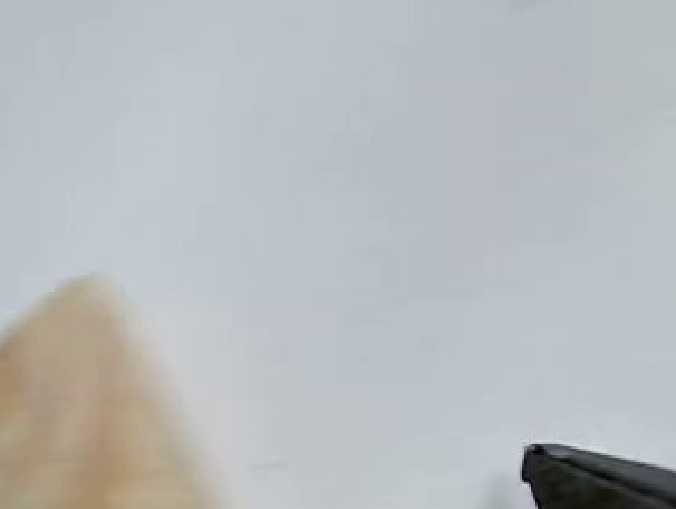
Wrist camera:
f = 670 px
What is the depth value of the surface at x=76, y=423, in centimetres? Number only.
11.0
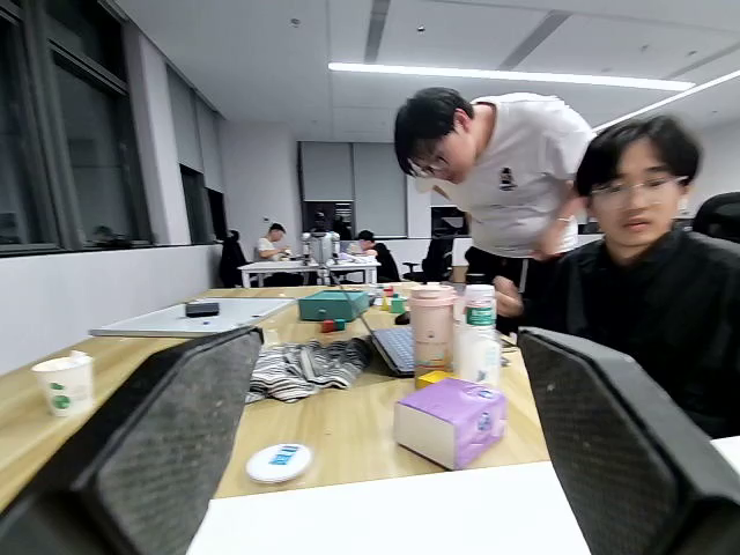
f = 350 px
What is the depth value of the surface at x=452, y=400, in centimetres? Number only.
45.6
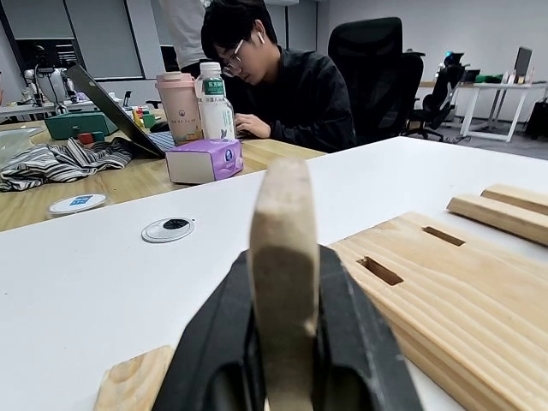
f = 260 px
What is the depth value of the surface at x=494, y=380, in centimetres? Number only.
10.9
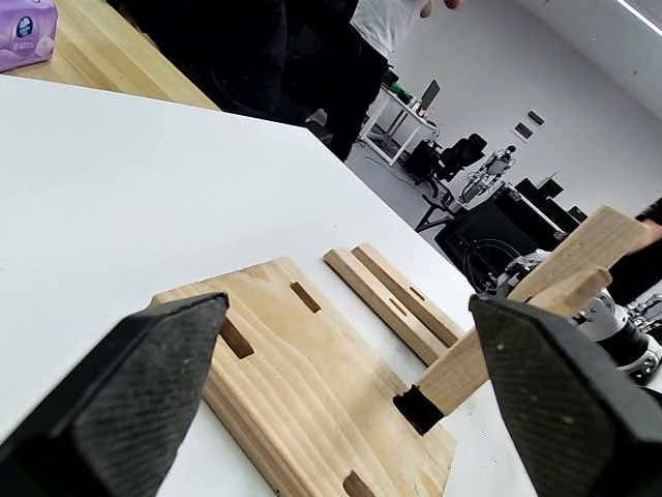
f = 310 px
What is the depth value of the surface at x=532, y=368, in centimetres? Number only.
6.5
